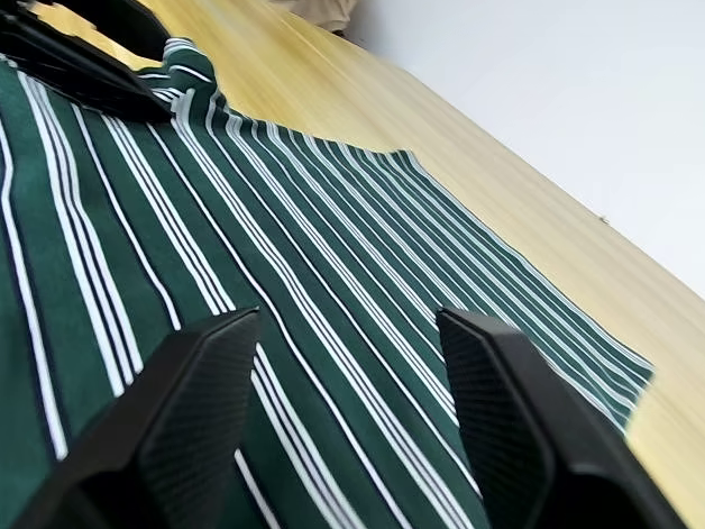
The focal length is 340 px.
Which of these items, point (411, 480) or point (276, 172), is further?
point (276, 172)

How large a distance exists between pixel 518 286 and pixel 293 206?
0.693 feet

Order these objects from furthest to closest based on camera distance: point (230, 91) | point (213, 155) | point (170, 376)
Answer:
point (230, 91) → point (213, 155) → point (170, 376)

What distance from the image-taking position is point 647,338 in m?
0.343

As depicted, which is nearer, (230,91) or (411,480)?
(411,480)

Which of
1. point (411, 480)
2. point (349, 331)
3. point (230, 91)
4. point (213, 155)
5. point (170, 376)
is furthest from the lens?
point (230, 91)

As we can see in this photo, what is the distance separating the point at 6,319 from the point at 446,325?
5.35 inches

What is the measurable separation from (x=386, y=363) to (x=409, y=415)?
27mm

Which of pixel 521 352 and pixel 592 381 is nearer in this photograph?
pixel 521 352

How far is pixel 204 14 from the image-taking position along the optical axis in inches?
18.10

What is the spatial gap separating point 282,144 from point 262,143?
21 mm

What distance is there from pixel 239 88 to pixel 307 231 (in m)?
0.202

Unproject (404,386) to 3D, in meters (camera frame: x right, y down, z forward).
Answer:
(0.025, 0.059, 0.162)

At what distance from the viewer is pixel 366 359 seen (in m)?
0.164

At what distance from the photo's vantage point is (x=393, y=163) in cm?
39.3

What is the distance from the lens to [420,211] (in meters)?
0.333

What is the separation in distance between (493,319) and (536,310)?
241mm

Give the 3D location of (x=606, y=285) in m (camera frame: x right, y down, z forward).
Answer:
(0.303, 0.026, 0.408)

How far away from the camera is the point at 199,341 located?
2.75 inches

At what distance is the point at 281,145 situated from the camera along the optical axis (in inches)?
11.52

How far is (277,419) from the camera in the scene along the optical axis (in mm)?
124

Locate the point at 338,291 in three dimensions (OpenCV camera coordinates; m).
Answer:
(-0.008, 0.015, 0.193)

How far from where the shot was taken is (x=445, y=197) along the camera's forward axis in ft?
1.283
